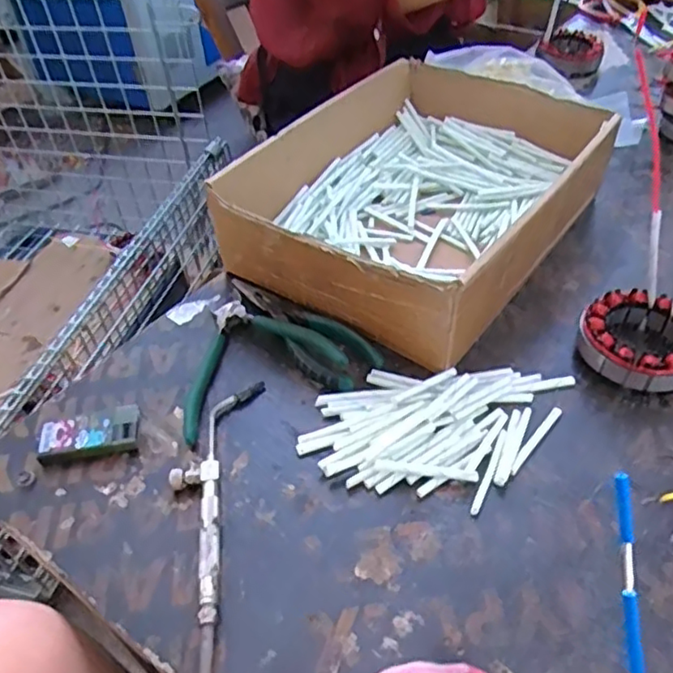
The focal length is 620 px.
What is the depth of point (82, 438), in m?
0.432
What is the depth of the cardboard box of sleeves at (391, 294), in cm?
57.4
